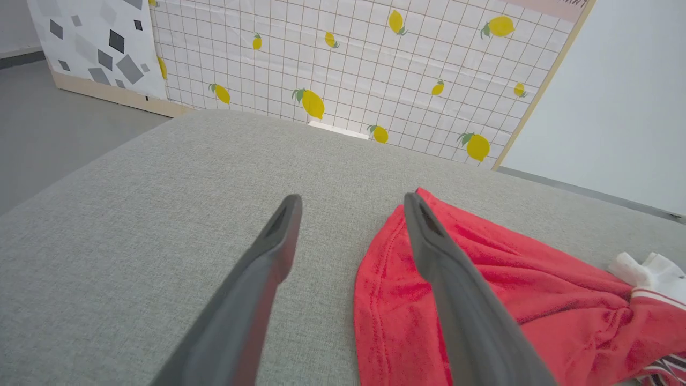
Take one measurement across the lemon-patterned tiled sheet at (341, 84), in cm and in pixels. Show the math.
Physical size ≈ 126.1 cm
Edges: (166, 84), (541, 84)
Apparent size = 541 - 166 = 375 px
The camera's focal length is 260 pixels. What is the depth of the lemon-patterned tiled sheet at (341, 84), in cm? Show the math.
Depth = focal length · physical size / apparent size = 260 · 126.1 / 375 = 87.4 cm
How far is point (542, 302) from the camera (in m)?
0.20
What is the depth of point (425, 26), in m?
0.72
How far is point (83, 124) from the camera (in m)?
0.90
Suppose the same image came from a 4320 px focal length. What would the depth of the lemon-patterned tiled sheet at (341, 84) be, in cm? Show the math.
Depth = focal length · physical size / apparent size = 4320 · 126.1 / 375 = 1452.7 cm
